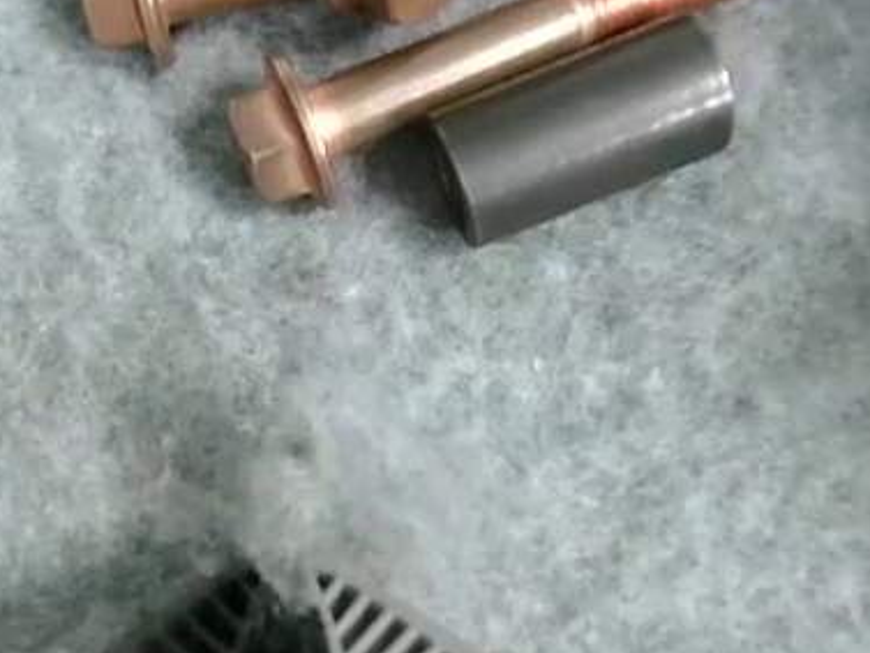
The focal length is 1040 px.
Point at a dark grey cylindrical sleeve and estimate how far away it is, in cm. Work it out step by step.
Location: (585, 128)
Opposite edges: (445, 183), (727, 74)
Size in the image = √((727 − 445)² + (183 − 74)²) = 302 px
Physical size ≈ 3.6 cm
Depth = focal length × physical size ÷ size in the image = 1040 × 3.6 ÷ 302 = 12.4 cm
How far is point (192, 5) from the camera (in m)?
0.133
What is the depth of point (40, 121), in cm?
13.4
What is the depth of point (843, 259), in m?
0.132
